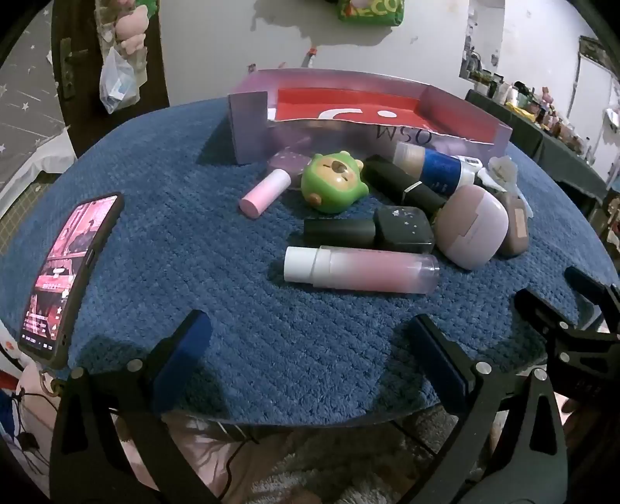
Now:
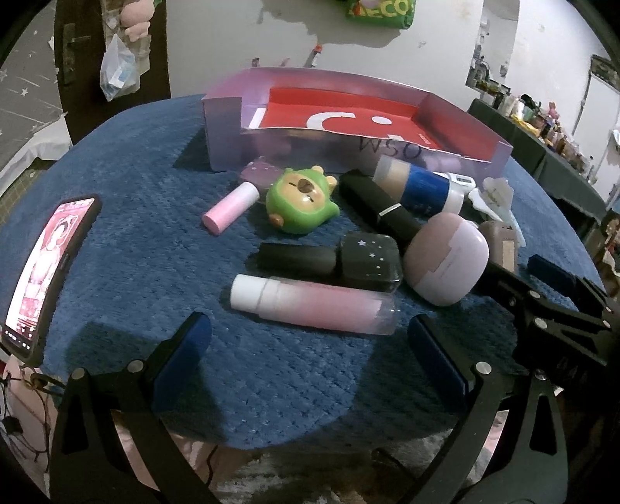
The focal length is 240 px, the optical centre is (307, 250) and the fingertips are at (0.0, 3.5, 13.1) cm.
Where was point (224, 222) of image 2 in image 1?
[262, 205]
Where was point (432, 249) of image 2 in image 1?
[460, 216]
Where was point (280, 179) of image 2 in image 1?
[312, 164]
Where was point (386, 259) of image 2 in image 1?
[419, 226]
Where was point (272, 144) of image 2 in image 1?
[295, 136]
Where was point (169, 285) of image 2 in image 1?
[213, 267]
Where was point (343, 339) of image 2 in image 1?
[390, 301]
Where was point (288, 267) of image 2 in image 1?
[334, 238]
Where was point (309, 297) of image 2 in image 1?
[359, 263]
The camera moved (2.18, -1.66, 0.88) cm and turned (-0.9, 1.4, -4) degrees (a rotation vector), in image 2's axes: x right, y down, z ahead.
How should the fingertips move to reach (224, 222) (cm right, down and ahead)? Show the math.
Match in image 1: (262, 205)
Lens distortion: too large to triangulate
Depth ≈ 14.8 cm
Right of the camera ≈ -5.4 cm
Down from the camera ≈ -1.8 cm
Offset = (right, down, depth) - fingertips = (-5.4, -1.8, 14.8) - (0.0, 3.5, 13.1) = (-5.4, -5.3, 1.7) cm
Between the fingers? no
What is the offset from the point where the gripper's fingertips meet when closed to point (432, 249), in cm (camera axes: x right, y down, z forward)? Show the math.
Match in image 1: (460, 216)
Lens distortion: too large to triangulate
Depth ≈ 12.0 cm
Right of the camera ≈ 6.9 cm
Down from the camera ≈ 0.0 cm
Offset = (right, down, depth) - fingertips = (6.9, 0.0, 12.0) - (0.0, 3.5, 13.1) = (6.9, -3.5, -1.1) cm
Between the fingers? no
